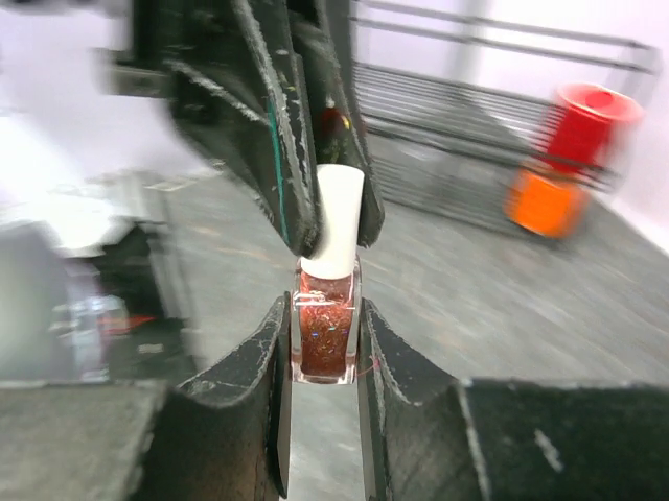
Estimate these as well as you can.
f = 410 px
Need depth of the cup at <585, 120> from the camera. Give it in inches.
Answer:
19.2
Depth to point <215, 253>, please. Give it in inches.
Answer:
25.1
how far apart the cup at <585, 120> and point <133, 177>
Give it in inches.
Answer:
28.5
Where along the depth axis is point <642, 305>, counting from the camera in inches?
Answer:
22.4
